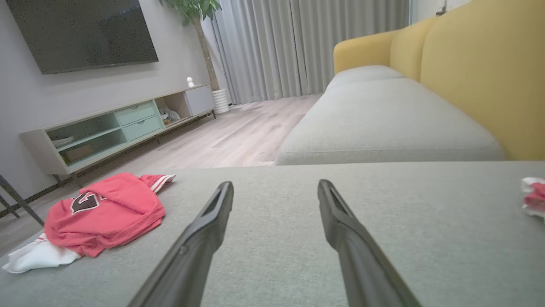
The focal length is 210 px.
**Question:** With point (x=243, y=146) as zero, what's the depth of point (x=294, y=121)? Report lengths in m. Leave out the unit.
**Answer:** 0.37

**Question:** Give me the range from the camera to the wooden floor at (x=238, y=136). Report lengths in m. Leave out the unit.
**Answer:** 2.02

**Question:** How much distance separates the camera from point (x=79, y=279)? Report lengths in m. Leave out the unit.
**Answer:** 0.25

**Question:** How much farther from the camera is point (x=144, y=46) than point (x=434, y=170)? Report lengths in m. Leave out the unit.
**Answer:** 1.97

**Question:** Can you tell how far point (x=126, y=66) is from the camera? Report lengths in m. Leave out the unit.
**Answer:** 2.21

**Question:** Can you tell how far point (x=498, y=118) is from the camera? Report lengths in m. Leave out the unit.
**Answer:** 0.52

